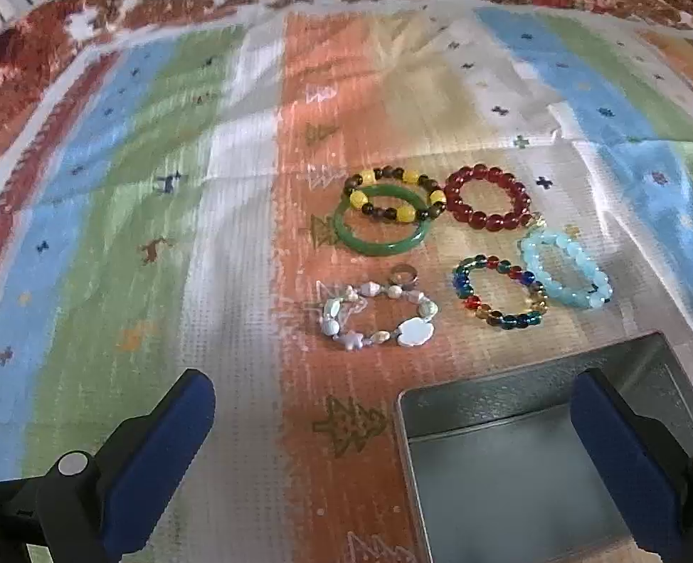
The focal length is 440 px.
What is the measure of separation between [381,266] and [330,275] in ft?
0.12

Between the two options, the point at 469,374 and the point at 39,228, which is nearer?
the point at 469,374

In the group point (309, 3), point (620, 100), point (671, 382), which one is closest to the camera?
point (671, 382)

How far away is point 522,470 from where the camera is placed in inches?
8.34

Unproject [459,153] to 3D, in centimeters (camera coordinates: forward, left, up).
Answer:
(37.6, -10.1, 11.6)

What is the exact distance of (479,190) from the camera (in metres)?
0.35

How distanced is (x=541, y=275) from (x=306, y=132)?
25.9 cm

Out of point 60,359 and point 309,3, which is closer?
point 60,359

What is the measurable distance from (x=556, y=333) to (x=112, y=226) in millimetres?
366

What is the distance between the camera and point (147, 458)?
0.08 meters

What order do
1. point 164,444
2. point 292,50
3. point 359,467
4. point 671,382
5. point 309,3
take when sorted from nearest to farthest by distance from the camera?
point 164,444, point 671,382, point 359,467, point 292,50, point 309,3

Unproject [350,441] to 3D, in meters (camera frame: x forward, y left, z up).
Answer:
(0.234, -0.001, -0.090)

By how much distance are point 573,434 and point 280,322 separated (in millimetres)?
194

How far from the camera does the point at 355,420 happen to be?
24.2 cm

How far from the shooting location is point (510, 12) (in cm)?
61.2

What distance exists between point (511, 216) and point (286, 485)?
0.837 ft

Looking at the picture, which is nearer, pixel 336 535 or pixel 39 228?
pixel 336 535

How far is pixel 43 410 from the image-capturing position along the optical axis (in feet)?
0.80

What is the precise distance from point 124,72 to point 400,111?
0.44 meters

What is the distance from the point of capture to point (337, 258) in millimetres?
315

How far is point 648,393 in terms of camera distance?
187 mm

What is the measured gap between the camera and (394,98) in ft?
1.44

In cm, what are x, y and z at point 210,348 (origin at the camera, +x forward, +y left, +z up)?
(27.1, 8.8, -4.3)
